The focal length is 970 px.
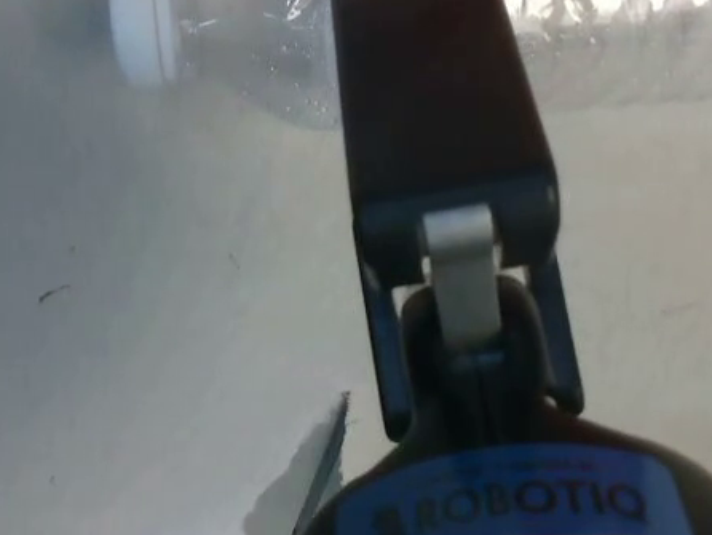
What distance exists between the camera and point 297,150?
38.5 centimetres

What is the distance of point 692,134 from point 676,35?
117 millimetres

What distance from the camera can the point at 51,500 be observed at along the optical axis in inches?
19.47

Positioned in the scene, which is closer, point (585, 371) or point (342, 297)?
point (342, 297)

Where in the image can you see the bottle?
[634, 0]

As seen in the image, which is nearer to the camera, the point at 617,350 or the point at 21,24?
the point at 21,24

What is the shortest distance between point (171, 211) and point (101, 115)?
51 millimetres

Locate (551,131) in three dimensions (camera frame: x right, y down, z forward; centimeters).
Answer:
(8.0, -5.5, 40.3)

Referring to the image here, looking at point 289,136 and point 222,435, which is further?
point 222,435

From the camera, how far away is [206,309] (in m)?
0.43

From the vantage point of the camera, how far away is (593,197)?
431mm

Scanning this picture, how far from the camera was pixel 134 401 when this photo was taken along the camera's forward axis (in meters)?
0.46

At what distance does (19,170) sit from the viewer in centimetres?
36.6

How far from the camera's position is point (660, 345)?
1.660ft

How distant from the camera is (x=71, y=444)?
18.49 inches

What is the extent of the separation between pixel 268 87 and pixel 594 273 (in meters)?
0.22

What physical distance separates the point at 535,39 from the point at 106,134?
0.531ft

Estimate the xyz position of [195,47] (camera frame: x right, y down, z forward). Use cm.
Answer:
(-4.9, -6.8, 30.0)
